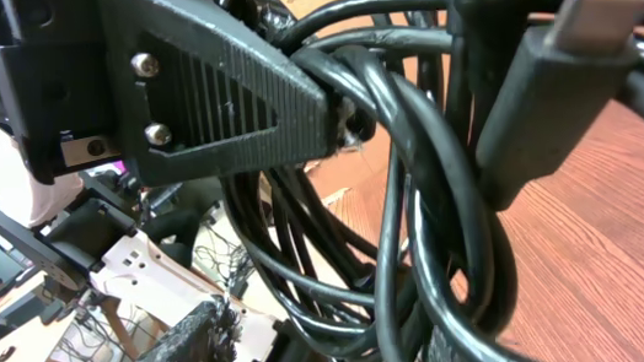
Judging by eye, the point at column 242, row 10 is 4 inches from the camera.
Seen from the camera, the point at column 634, row 233 lies at a depth of 18 inches.
Comparing the point at column 23, row 103 and the point at column 209, row 320, the smaller distance from the camera belongs to the point at column 209, row 320.
In camera coordinates, the point at column 350, row 81 has a depth of 3 inches.
The picture puts the point at column 100, row 236 at a depth of 16 inches.
The point at column 445, row 269 sits 3 inches from the camera.
